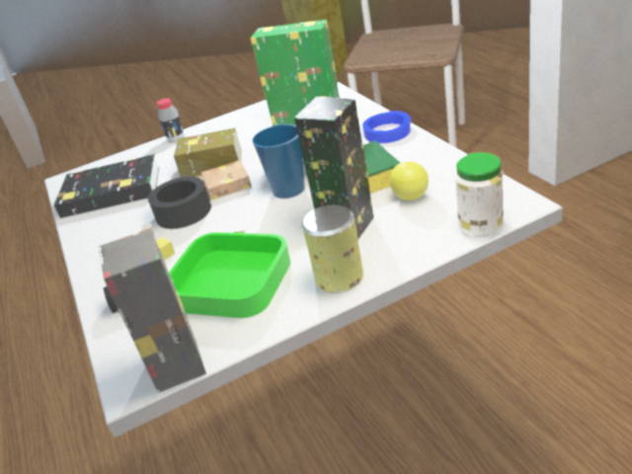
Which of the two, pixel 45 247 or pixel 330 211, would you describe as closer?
pixel 330 211

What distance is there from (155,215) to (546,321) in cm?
120.0

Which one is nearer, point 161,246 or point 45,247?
point 161,246

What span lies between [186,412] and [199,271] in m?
0.901

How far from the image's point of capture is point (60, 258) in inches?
102.09

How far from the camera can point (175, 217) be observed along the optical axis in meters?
1.133

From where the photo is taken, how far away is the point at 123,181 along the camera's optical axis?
1.274m

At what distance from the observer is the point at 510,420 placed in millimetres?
1571

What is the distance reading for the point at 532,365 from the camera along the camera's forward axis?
169.7 centimetres

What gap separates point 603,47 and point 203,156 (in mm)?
1570

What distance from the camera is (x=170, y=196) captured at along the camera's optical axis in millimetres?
1204

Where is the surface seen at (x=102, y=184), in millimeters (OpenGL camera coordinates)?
(-434, 107, -1281)

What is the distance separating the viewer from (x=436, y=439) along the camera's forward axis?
61.53 inches

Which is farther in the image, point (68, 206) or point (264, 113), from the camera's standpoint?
point (264, 113)

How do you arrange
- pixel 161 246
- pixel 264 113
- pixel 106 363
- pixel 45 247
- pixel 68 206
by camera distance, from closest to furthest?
pixel 106 363
pixel 161 246
pixel 68 206
pixel 264 113
pixel 45 247

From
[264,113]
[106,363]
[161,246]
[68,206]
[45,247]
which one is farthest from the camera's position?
[45,247]

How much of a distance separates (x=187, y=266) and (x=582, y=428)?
106.7cm

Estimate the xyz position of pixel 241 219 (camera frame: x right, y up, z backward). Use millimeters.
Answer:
(-134, 31, -1133)

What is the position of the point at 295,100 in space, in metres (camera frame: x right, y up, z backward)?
(-0.043, 0.288, -1.330)

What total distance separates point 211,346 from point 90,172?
640 millimetres

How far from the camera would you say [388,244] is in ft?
3.256

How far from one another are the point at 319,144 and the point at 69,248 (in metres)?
0.537

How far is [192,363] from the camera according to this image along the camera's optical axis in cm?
81.4
